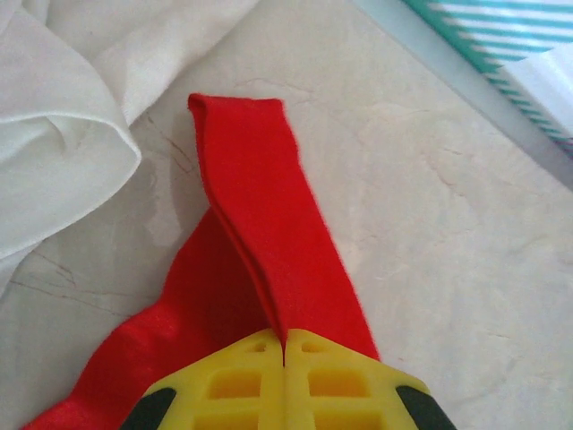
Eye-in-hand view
Question: What's the distance between pixel (202, 224) and the red cloth at (260, 206) in meters?
Answer: 0.021 m

Question: Pick the farther one: pixel (126, 107) or pixel (259, 58).
Answer: Pixel (259, 58)

Question: I need to know which of pixel (202, 224) and pixel (14, 221) is farther from the camera.
Answer: Pixel (202, 224)

Question: Say the depth of pixel (298, 197). I need it in meters.
Answer: 0.133 m

Question: Can you tell how far the red cloth at (260, 206) is from the camera in meters?
Answer: 0.122 m

